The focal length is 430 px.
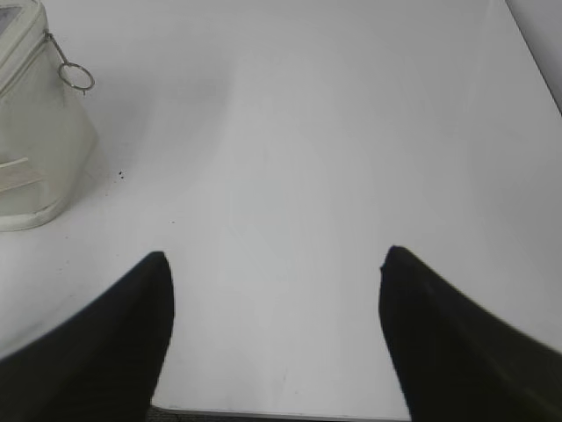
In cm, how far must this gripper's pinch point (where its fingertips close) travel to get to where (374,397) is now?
23.7

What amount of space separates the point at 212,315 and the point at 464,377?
0.293 metres

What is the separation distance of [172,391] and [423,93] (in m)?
0.404

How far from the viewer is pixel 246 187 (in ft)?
1.373

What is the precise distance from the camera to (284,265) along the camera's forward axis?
37.2 cm

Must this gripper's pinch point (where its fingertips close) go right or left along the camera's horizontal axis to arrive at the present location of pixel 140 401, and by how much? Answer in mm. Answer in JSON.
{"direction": "left", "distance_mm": 31}

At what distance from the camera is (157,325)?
0.349 feet

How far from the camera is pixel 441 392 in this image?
84mm

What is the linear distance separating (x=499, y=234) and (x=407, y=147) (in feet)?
0.404

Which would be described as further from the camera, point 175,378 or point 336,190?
point 336,190

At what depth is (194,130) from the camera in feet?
1.509

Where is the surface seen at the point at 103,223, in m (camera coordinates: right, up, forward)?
(-0.162, -0.026, 0.391)

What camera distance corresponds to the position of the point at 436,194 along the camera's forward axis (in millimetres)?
420

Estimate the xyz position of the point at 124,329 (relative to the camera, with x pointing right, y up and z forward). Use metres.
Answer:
(-0.032, -0.027, 0.087)

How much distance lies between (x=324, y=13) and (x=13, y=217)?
0.449 metres

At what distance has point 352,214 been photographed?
1.326 feet

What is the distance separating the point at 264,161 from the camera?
17.25 inches

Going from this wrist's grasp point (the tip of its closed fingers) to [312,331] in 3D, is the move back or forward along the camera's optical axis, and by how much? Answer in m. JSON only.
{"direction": "forward", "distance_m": 0.219}

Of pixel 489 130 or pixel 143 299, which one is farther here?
pixel 489 130

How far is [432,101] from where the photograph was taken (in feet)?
1.628

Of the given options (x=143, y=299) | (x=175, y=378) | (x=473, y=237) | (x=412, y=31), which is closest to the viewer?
(x=143, y=299)

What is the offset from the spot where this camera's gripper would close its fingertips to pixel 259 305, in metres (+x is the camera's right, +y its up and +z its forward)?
(-0.018, -0.064, 0.229)

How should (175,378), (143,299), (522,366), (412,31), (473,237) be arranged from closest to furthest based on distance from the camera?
1. (522,366)
2. (143,299)
3. (175,378)
4. (473,237)
5. (412,31)

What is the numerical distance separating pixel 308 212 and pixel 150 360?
0.308m

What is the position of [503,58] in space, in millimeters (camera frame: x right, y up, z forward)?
(277, 171, 546)

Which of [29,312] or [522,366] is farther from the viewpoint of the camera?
[29,312]

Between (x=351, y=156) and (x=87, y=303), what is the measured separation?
278 mm
